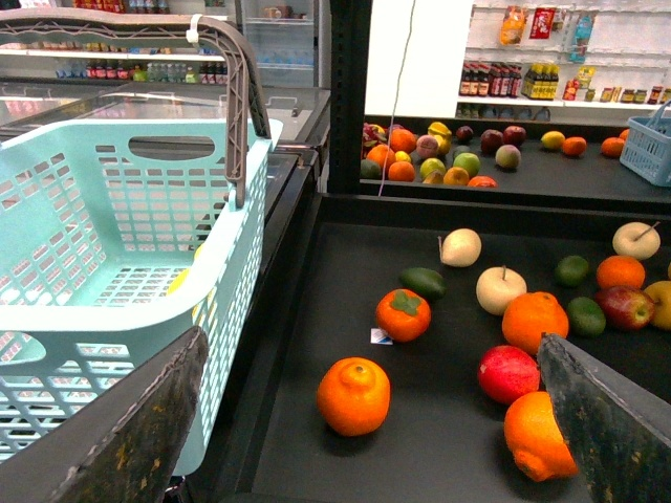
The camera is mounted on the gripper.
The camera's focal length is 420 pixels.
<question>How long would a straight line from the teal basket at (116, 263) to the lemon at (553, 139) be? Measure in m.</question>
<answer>Around 1.572 meters.</answer>
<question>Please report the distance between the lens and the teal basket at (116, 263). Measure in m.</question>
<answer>Around 0.559 meters.</answer>
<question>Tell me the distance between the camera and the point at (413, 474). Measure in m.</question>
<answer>Around 0.483 meters.</answer>
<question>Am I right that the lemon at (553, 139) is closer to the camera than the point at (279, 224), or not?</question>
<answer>Nope.</answer>
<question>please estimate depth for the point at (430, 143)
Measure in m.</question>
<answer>Around 1.415 meters.</answer>
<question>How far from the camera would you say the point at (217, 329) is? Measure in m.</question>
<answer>Around 0.319 meters.</answer>
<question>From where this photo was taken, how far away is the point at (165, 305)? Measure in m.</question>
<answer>Around 0.192 meters.</answer>
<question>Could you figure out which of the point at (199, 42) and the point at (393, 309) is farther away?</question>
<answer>The point at (393, 309).</answer>
